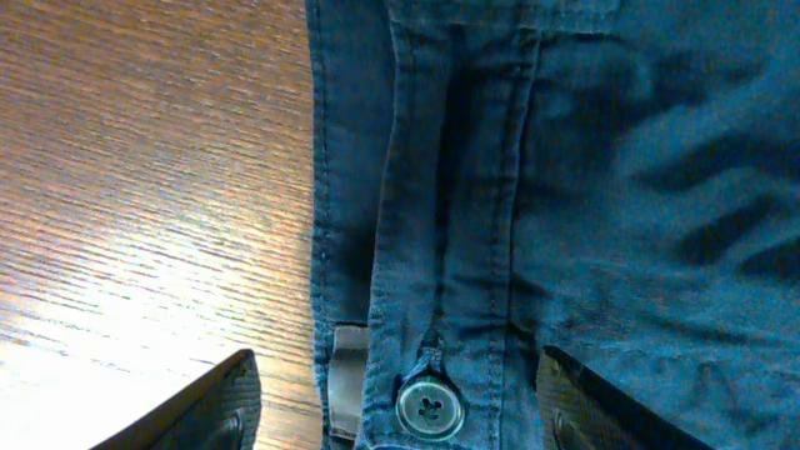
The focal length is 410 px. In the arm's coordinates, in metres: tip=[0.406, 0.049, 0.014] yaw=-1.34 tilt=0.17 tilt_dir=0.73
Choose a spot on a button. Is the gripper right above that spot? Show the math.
Button: at (429, 410)
Spot straight below the gripper: (401, 344)
Offset right in the picture ≈ 0.009 m
Offset up in the picture ≈ -0.020 m
Picture right, in the arm's axes = (cos(yaw), sin(yaw)) = (cos(-1.34), sin(-1.34)) = (0.229, -0.973)
Picture up, in the arm's axes = (-sin(yaw), cos(yaw)) = (0.973, 0.229)
Move = offset right · picture right + offset up · picture up = 0.009 · (0.229, -0.973) + (-0.020) · (0.973, 0.229) = (-0.017, -0.013) m
Target = tip + move = (0.406, 0.049) + (-0.017, -0.013) = (0.389, 0.036) m
Distance to move = √((-0.017)² + (-0.013)²) = 0.021 m
Lined up (within 0.02 m)? 0.021 ≥ 0.02, so no
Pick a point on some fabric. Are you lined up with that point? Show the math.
Fabric: at (556, 148)
Spot straight below the gripper: (401, 344)
Offset right in the picture ≈ 0.035 m
Offset up in the picture ≈ 0.050 m
Picture right, in the arm's axes = (cos(yaw), sin(yaw)) = (cos(-1.34), sin(-1.34)) = (0.229, -0.973)
Picture up, in the arm's axes = (-sin(yaw), cos(yaw)) = (0.973, 0.229)
Move = offset right · picture right + offset up · picture up = 0.035 · (0.229, -0.973) + 0.050 · (0.973, 0.229) = (0.057, -0.023) m
Target = tip + move = (0.406, 0.049) + (0.057, -0.023) = (0.463, 0.026) m
Distance to move = √(0.057² + (-0.023)²) = 0.061 m
Lined up (within 0.02 m)? 0.061 ≥ 0.02, so no
